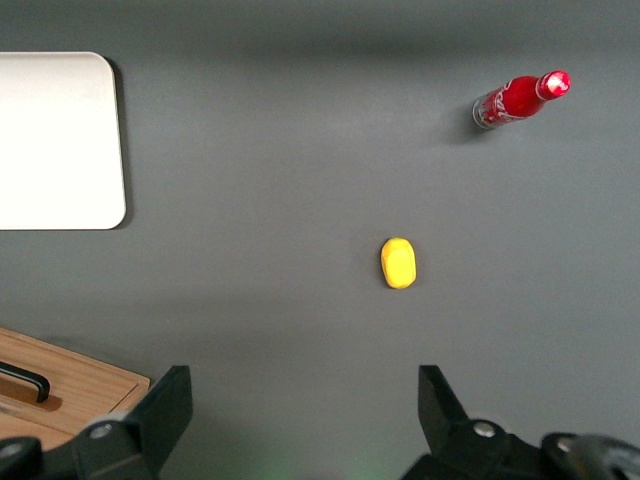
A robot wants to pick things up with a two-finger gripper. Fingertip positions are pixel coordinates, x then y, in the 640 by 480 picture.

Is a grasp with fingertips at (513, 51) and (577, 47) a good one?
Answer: No

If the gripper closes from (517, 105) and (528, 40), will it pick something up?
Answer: No

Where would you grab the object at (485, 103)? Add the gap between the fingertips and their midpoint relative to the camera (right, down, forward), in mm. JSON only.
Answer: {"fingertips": [[528, 121], [537, 57]], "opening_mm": 70, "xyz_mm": [237, -172, 436]}

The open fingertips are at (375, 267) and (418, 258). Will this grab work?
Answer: Yes

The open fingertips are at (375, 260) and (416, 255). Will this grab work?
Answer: Yes

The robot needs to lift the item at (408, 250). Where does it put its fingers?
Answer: [[374, 264], [418, 258]]

